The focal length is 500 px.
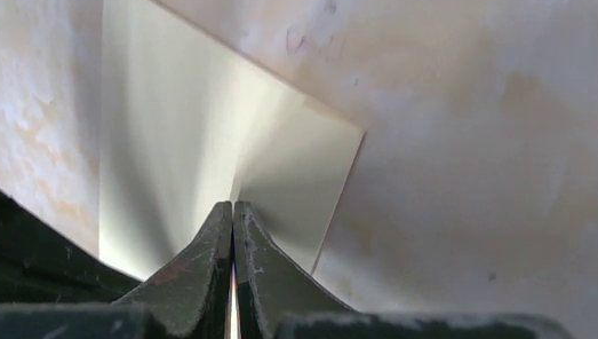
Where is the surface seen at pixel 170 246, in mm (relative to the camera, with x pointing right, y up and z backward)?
(-51, -30, -193)

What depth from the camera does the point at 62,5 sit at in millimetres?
188

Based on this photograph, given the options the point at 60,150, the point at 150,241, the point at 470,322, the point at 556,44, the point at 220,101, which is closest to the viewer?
the point at 470,322

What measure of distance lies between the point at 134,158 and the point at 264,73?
0.280ft

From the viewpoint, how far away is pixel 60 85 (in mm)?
214

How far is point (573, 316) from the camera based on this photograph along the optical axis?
0.326 feet

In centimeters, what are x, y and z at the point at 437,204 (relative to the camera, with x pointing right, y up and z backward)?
(2.9, -0.7, -11.0)

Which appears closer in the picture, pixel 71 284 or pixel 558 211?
pixel 558 211

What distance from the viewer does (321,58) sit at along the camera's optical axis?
0.115m

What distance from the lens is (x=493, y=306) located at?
0.110 m

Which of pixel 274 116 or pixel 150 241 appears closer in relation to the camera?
pixel 274 116

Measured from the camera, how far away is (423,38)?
0.098m

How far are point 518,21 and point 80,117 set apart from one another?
0.182 meters

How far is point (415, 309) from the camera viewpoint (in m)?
0.124

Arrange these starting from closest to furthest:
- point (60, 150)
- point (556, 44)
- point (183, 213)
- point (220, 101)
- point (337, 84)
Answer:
point (556, 44) < point (337, 84) < point (220, 101) < point (183, 213) < point (60, 150)

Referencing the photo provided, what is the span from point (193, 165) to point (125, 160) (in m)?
0.048

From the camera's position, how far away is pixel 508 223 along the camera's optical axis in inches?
3.98

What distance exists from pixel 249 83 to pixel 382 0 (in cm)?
4.6

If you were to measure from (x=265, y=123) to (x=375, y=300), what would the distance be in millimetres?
54

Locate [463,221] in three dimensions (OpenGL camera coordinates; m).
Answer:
(0.034, -0.011, -0.107)

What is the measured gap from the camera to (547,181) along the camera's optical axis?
93mm

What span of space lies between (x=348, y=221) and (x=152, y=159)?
8.7cm

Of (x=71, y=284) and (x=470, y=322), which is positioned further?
(x=71, y=284)
